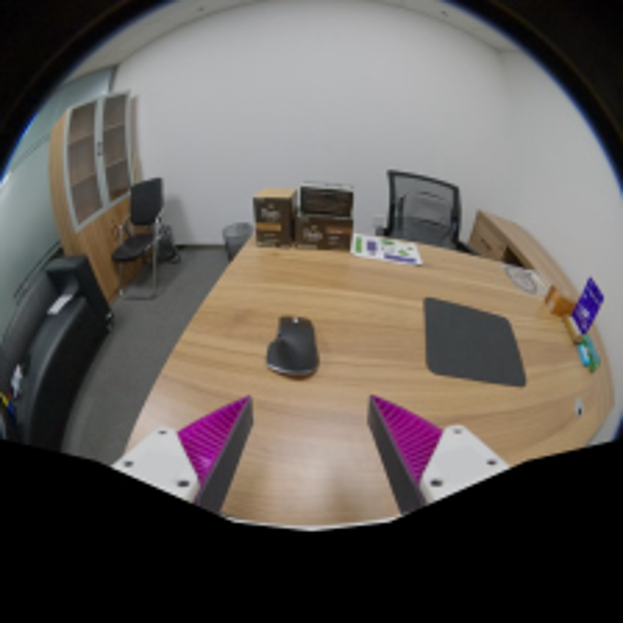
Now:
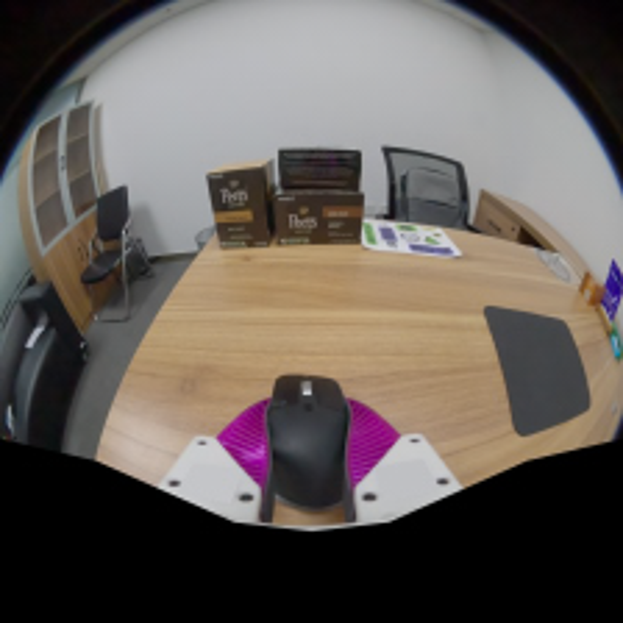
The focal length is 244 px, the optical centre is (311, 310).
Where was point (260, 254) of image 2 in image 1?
[283, 252]
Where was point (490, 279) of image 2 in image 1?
[441, 281]
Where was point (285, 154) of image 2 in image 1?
[304, 190]
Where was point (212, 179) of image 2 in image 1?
[257, 201]
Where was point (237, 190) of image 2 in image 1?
[273, 210]
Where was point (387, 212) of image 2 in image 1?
[387, 227]
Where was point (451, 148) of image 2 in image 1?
[457, 170]
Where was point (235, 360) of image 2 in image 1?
[267, 307]
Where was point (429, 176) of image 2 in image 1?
[424, 199]
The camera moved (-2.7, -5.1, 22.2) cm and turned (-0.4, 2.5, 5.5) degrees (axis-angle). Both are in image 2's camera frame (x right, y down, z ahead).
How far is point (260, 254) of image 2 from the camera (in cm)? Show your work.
In image 1: (283, 252)
Lens distortion: small
Corrected for the turn = (283, 252) rotated by (0.4, -2.5, -5.5) degrees = (267, 253)
Disparity in x = 267 − 260 = 7 px, too small to triangulate
Estimated depth ≈ 39.7 cm
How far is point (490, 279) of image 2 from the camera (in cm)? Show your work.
In image 1: (441, 281)
Lens distortion: too large to triangulate
Estimated depth ≈ 35.0 cm
